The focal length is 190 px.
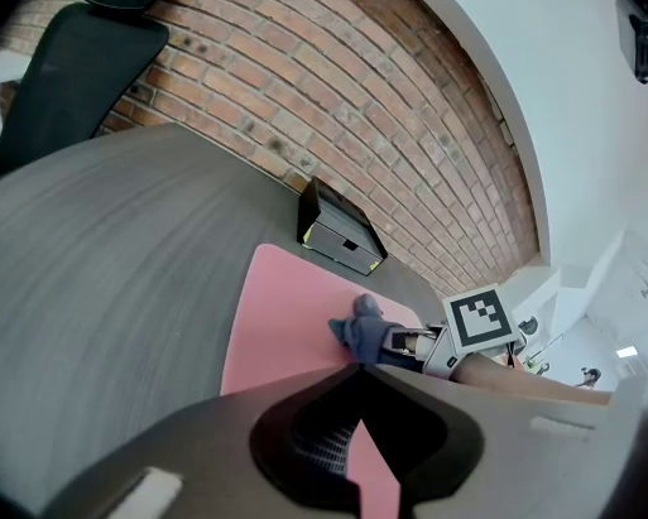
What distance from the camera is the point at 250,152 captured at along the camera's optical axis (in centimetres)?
51.4

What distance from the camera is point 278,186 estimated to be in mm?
542

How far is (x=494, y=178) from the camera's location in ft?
1.830

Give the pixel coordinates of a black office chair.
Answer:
(78, 57)

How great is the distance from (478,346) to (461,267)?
0.925 meters

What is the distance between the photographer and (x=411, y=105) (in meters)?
0.441

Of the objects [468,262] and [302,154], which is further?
[468,262]

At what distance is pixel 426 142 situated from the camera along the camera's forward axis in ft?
1.650

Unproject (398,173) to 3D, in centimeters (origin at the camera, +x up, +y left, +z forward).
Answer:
(28.8, -23.5, 56.8)

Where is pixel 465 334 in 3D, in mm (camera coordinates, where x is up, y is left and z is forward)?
(-71, -133, 141)

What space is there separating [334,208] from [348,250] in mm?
139

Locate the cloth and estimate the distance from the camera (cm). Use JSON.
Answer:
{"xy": [360, 327], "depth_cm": 25.6}

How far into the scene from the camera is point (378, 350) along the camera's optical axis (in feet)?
0.739

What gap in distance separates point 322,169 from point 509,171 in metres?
0.767

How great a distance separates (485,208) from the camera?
64.2 centimetres

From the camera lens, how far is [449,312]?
16.5 cm

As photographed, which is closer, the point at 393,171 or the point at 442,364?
the point at 442,364

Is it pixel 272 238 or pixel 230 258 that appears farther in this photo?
pixel 272 238

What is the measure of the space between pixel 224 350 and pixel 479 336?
0.789 feet
